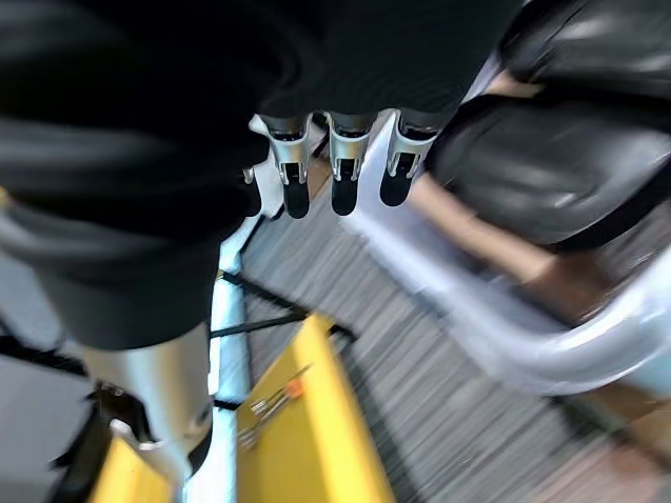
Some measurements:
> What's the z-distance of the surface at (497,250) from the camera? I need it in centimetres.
32.1 cm
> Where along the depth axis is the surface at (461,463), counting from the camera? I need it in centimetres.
60.7 cm
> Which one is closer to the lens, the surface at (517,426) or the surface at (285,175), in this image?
the surface at (285,175)
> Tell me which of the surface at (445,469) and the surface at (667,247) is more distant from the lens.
the surface at (445,469)
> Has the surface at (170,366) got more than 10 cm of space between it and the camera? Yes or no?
no
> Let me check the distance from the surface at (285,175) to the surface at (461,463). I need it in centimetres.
67.2 cm
